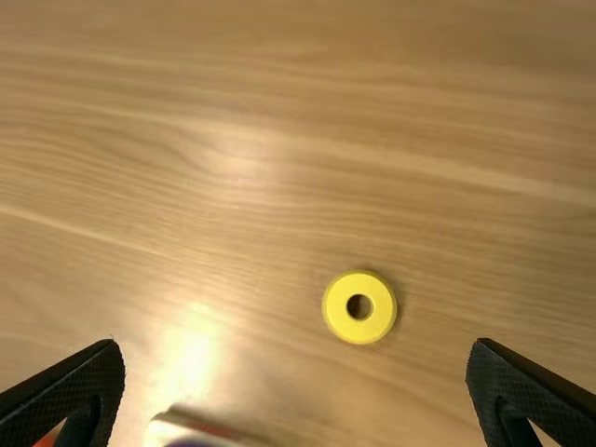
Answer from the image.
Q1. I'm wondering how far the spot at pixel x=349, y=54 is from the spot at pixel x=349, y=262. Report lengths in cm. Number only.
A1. 16.8

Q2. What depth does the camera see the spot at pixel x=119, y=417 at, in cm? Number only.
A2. 26.3

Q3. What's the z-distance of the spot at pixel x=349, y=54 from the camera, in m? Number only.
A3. 0.291

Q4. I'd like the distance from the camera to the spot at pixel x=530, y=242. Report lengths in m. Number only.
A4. 0.245

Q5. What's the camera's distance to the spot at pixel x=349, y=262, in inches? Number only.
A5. 10.3

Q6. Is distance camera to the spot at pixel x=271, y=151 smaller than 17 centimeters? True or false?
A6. false

